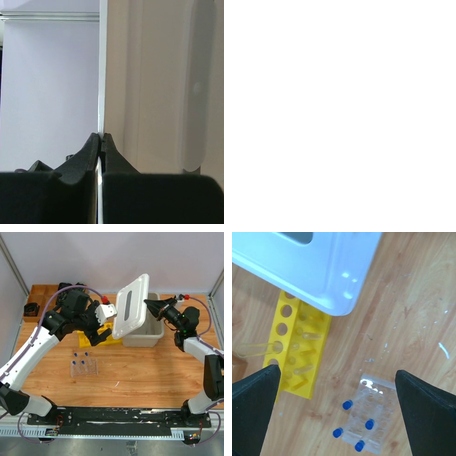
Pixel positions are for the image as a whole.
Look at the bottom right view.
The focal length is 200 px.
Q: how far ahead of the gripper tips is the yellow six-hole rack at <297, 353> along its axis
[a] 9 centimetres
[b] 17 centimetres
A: [b] 17 centimetres
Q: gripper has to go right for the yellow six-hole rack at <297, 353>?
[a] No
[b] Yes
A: [a] No
